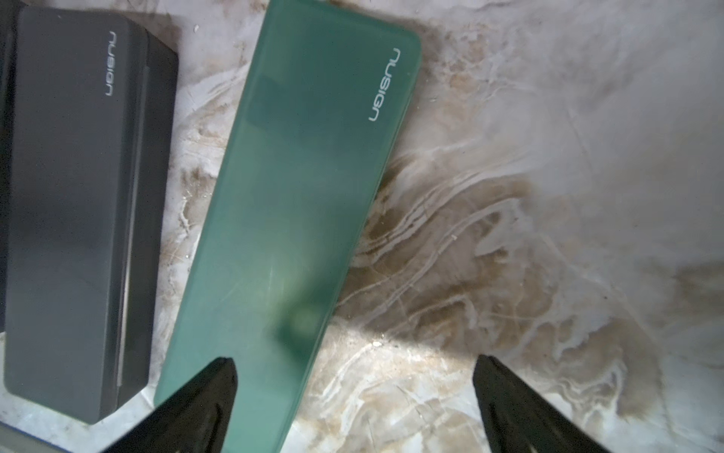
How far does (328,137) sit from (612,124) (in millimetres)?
125

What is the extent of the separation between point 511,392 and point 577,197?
0.088 m

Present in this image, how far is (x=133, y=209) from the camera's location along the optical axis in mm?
129

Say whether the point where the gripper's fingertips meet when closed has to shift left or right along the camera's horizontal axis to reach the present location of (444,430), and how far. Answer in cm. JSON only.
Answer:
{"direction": "right", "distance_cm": 4.5}

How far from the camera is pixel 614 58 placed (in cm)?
11.0

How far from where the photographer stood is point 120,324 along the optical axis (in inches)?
5.27

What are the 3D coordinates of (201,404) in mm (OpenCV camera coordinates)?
(-47, 50, 77)

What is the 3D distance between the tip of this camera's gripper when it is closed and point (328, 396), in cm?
6.1

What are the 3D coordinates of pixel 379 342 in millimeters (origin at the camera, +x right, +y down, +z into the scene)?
(12, 57, 134)

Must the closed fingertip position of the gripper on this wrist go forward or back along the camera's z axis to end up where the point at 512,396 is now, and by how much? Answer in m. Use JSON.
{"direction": "back", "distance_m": 0.019}

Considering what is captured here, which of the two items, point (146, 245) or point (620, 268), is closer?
point (620, 268)

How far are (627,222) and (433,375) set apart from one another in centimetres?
11.1

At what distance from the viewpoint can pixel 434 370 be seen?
0.428 feet

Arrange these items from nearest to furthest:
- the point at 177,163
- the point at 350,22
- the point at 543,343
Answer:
1. the point at 350,22
2. the point at 543,343
3. the point at 177,163

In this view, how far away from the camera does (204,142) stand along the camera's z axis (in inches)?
5.60

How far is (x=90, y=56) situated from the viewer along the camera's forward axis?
0.120 m

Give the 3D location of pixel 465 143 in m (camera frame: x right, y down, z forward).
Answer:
(0.052, -0.036, 0.121)

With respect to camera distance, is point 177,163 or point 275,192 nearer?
point 275,192

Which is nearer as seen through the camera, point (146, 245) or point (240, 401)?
point (240, 401)

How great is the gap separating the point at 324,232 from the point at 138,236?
0.105 m

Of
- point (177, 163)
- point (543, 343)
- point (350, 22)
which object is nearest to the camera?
point (350, 22)

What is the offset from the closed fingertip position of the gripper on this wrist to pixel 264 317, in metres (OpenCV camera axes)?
(-0.043, -0.012, 0.020)

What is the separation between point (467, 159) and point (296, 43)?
0.293ft

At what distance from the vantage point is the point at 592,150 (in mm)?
113

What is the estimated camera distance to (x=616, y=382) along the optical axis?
4.62 inches

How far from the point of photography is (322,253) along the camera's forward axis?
0.109 meters

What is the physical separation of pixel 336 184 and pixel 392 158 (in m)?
0.037
